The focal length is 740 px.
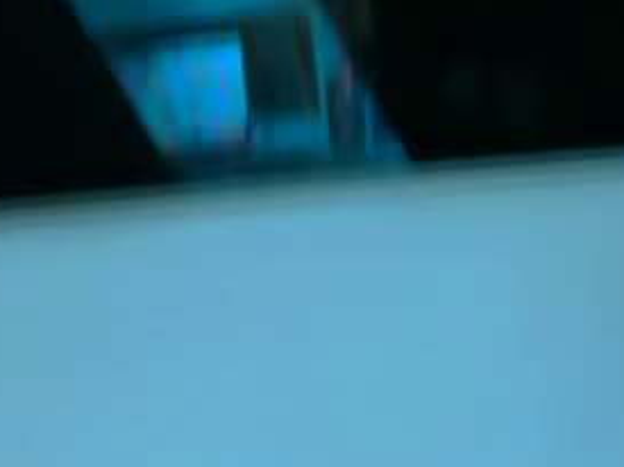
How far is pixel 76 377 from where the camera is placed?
71.2 centimetres

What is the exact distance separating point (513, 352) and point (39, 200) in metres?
0.44

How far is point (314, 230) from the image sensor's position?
2.108 ft

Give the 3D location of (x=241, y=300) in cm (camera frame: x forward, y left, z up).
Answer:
(66.7, 5.9, -6.0)

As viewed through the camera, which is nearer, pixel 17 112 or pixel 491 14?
pixel 491 14

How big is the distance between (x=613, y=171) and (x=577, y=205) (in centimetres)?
4.1

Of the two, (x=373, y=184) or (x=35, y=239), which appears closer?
(x=373, y=184)

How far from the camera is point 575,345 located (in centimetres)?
61.9

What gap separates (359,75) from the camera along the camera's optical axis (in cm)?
63.2

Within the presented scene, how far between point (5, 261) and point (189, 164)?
185 millimetres

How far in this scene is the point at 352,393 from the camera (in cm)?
66.5

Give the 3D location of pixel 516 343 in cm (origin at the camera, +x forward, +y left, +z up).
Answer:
(62.8, -18.0, -9.7)

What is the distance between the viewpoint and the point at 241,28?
0.65m

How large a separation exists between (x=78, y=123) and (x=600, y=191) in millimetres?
450

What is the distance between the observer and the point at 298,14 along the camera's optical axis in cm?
63.4

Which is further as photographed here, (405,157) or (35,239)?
(35,239)

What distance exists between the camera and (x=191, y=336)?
68.3cm

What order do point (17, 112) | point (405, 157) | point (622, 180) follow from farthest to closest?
point (17, 112) → point (405, 157) → point (622, 180)

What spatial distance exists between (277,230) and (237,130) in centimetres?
9.3

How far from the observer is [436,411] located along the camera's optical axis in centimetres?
65.4

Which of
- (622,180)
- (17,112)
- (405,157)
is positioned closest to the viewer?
(622,180)

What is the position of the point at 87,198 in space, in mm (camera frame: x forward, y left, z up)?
(685, 190, 29)

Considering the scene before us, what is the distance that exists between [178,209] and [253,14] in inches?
6.90
